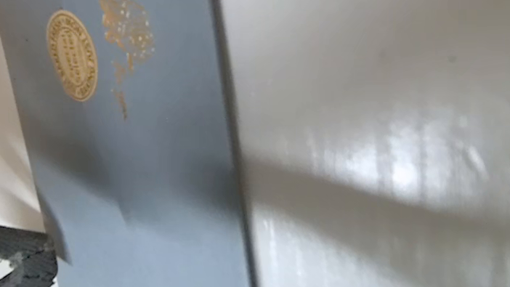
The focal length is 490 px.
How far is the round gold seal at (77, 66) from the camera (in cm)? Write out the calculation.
Actual size ≈ 2.6 cm
Opposite edges: (58, 11), (88, 97)
Size in the image = √((88 - 58)² + (97 - 11)²) = 91 px
Depth = focal length × actual size / size in the image = 490 × 2.6 / 91 = 14.0 cm
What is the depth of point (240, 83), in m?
0.10
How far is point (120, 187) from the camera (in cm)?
14.7
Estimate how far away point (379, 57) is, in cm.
7.9
